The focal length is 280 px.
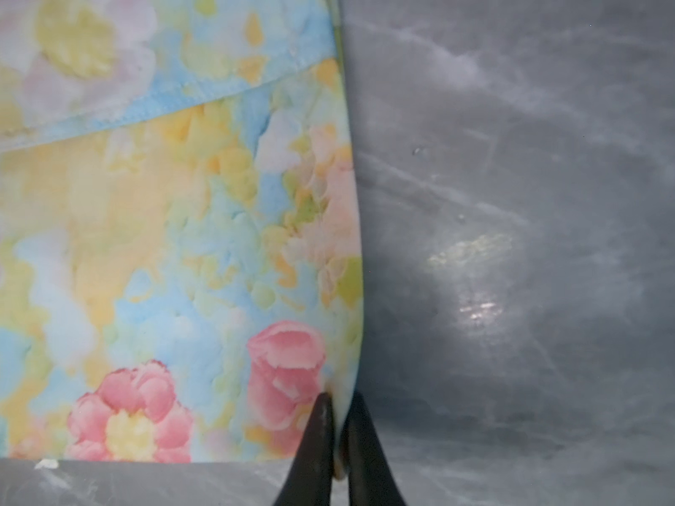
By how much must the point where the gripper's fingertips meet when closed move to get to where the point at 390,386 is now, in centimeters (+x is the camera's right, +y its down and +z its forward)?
(1.8, -0.5, 0.2)

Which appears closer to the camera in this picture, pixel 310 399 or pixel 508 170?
pixel 508 170

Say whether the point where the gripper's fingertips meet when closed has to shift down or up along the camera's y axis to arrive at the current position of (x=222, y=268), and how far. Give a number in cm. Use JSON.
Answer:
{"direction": "up", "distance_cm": 4.3}

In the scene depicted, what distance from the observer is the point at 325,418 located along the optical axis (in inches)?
3.21

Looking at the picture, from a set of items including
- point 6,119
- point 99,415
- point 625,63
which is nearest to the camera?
point 625,63

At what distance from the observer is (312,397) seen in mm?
99

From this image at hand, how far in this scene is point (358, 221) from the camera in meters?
0.086

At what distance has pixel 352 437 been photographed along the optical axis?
0.076 m

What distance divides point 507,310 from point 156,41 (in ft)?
0.417

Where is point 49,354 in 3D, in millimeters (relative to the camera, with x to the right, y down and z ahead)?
(-110, 36, 110)

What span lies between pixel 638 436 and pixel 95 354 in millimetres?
184

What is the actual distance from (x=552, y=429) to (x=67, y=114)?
180mm

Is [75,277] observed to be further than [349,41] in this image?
Yes

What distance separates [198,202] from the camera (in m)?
0.090

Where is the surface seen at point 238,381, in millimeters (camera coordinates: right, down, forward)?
(-35, 42, 101)

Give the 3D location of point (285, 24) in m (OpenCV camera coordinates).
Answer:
(-0.014, -0.059, 0.077)

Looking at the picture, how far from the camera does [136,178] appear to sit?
0.090m

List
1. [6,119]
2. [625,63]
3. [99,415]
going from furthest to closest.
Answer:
[99,415]
[6,119]
[625,63]

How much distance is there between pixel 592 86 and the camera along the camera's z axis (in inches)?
2.86

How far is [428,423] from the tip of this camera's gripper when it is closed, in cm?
3.2

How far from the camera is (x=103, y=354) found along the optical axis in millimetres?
106

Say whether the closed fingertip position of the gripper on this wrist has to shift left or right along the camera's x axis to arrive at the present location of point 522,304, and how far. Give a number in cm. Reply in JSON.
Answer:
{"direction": "right", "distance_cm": 5.6}

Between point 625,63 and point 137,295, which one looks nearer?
point 625,63

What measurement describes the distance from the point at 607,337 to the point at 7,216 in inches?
7.84

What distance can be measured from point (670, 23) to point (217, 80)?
0.386 ft

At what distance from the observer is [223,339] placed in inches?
3.90

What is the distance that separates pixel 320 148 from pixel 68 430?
0.466 ft
